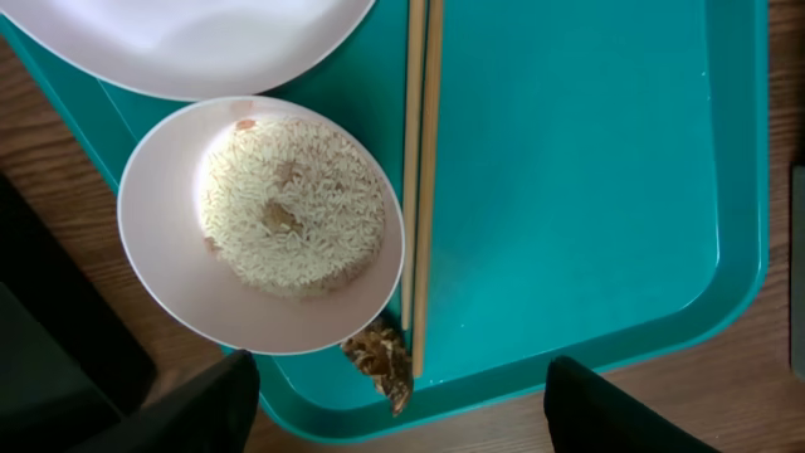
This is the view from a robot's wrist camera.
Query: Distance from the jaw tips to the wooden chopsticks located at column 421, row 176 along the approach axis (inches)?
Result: 5.0in
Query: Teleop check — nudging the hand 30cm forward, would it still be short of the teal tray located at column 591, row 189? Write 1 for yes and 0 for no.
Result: 0
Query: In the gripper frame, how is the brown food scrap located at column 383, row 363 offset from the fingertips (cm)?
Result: left: 1.1cm, down: 10.0cm and forward: 10.4cm
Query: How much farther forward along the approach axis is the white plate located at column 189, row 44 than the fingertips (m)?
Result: 0.125m
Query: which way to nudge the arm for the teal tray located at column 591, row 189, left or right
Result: right
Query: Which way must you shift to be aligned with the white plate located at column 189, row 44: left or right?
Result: left
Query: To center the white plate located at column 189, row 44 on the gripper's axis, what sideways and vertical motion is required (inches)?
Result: left: 3.7in and up: 2.6in
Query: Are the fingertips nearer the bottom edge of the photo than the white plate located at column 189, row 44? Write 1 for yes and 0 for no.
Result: 1
